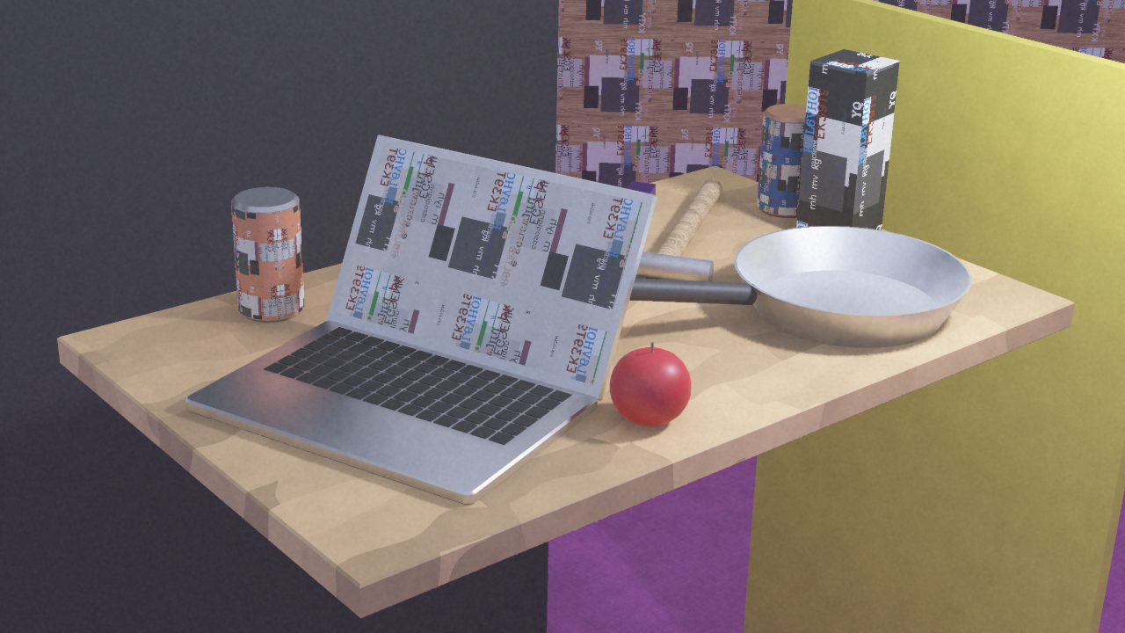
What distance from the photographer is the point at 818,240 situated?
5.785 ft

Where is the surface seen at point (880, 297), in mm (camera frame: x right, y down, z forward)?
(331, -20, 1695)

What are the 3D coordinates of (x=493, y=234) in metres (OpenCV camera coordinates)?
(-0.065, -0.077, 1.526)

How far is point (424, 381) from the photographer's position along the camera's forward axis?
1476 mm

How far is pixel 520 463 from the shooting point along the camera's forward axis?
135.5 centimetres

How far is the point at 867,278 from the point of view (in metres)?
1.74

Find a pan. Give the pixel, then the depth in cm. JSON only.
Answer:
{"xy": [835, 284], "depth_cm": 172.5}

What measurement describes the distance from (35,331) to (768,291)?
0.87 m

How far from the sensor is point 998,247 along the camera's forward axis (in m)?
1.93

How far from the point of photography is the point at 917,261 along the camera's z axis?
1729 mm

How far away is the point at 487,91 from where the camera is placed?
7.369 ft

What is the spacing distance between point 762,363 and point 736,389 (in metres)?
0.06

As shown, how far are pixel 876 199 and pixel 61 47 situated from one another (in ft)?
3.08

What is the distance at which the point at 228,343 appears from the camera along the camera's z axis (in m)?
1.57

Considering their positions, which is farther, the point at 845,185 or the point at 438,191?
the point at 845,185

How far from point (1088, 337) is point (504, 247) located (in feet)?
2.45

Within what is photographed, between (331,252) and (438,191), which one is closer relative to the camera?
(438,191)

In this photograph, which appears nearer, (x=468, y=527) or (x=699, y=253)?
(x=468, y=527)
